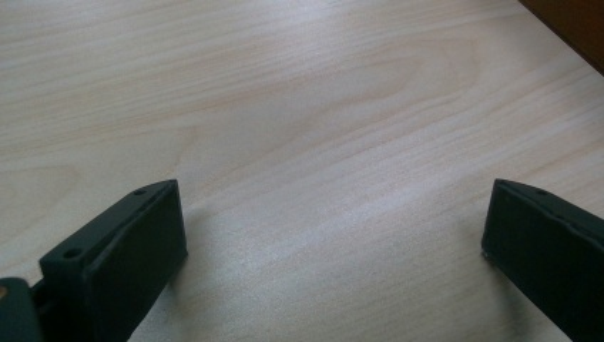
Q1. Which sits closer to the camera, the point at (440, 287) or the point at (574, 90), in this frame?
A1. The point at (440, 287)

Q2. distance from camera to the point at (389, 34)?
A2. Approximately 14.8 centimeters

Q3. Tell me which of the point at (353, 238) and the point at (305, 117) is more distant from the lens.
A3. The point at (305, 117)

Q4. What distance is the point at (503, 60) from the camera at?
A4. Approximately 14.2 centimeters

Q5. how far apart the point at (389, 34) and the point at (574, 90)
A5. Approximately 8.4 centimeters

